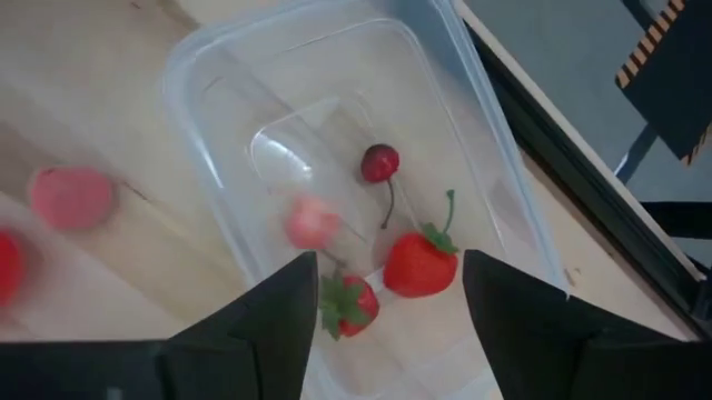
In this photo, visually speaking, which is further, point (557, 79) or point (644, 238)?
point (557, 79)

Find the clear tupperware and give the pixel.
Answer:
(333, 100)

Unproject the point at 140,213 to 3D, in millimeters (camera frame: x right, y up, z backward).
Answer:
(-116, -6, -192)

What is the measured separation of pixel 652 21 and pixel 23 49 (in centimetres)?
195.1

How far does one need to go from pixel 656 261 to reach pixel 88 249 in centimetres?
39.4

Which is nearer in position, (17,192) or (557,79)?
(17,192)

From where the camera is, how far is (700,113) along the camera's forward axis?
1.472 meters

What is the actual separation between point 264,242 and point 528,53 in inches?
53.79

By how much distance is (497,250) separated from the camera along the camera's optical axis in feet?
0.833

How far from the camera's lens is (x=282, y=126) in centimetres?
21.4

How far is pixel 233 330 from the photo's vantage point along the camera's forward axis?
61 millimetres

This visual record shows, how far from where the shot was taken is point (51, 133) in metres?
0.182

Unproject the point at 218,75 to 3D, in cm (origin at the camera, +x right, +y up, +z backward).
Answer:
(-7.9, 7.3, -20.5)

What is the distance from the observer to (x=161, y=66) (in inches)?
7.77

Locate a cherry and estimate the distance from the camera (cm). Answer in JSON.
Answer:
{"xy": [379, 163], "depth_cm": 21.6}

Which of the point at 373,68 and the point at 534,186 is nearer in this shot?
the point at 373,68

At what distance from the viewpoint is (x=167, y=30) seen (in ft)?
0.651

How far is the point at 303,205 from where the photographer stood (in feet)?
0.702

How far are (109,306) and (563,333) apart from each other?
0.210 meters
